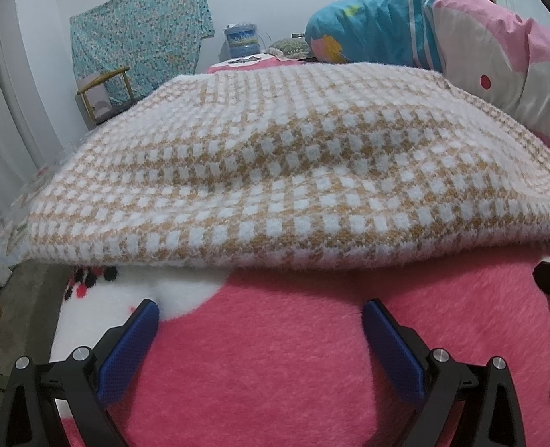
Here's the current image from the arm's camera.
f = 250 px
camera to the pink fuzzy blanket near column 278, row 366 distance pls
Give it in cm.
10.7 cm from the camera.
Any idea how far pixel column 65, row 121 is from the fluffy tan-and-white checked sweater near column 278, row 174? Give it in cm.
It's about 229.9 cm.
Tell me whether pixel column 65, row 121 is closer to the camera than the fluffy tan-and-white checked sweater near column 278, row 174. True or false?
false
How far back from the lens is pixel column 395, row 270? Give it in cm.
The camera is 13.6 cm from pixel column 395, row 270.
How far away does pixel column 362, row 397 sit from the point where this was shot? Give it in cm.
The depth is 9.1 cm.
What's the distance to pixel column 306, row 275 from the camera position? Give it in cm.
Depth: 14.4 cm.
